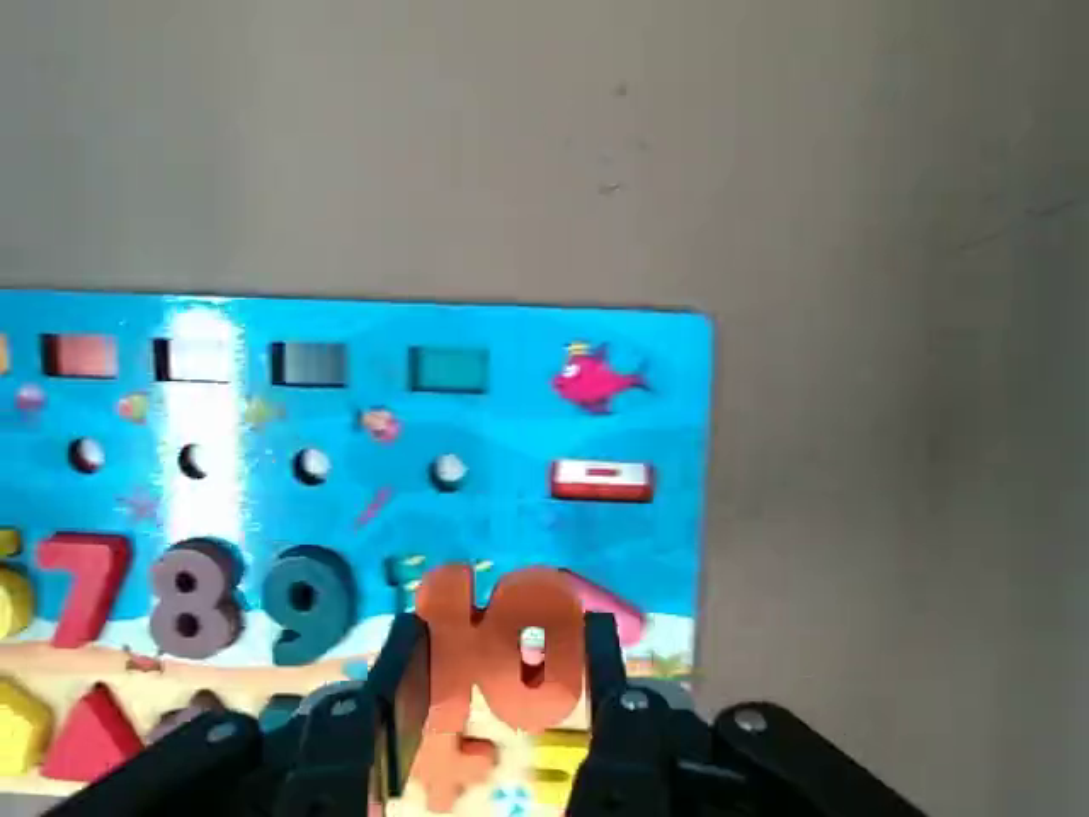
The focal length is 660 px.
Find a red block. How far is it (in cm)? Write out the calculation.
Location: (96, 741)
Endpoints: (40, 769), (122, 714)
Apparent span = sqrt((122 - 40)**2 + (769 - 714)**2) = 99 px
True span ~ 3.5 cm
Distance = focal length * true span / apparent span = 660 * 3.5 / 99 = 23.3 cm
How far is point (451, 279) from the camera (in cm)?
20.7
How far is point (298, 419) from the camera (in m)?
0.213
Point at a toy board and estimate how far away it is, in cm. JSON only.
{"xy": [244, 477], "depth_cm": 21.6}
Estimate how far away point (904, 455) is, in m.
0.206
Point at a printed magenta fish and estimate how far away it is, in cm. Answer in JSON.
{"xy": [587, 382], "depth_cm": 20.5}
